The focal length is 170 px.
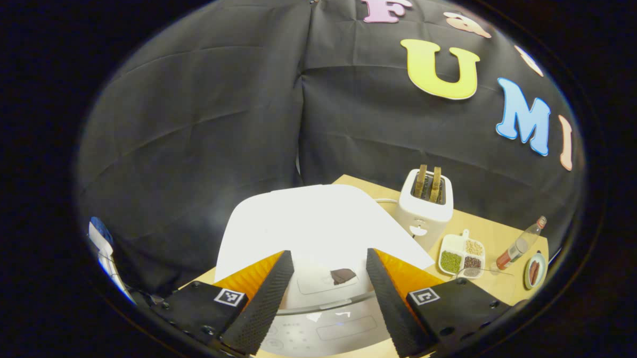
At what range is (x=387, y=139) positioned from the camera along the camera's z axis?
1.870 feet

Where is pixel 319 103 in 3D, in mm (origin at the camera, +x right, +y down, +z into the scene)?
(2, -363, 654)

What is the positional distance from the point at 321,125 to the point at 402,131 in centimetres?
34.4

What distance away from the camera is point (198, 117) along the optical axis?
0.408m

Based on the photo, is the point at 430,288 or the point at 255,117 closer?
the point at 430,288

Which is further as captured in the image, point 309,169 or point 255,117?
point 309,169

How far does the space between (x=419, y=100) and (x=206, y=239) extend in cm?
101.4

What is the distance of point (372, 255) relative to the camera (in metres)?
0.131

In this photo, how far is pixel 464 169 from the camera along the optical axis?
0.437 meters

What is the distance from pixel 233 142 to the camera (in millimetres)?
534

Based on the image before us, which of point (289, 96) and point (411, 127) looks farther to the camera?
point (289, 96)

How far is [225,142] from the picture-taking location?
0.513m

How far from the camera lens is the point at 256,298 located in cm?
7.1

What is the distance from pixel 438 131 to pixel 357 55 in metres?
0.435

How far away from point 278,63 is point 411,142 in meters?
0.601

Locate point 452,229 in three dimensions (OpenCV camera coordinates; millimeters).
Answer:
(423, 181, 394)

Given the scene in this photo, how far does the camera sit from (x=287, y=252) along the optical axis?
0.144 meters
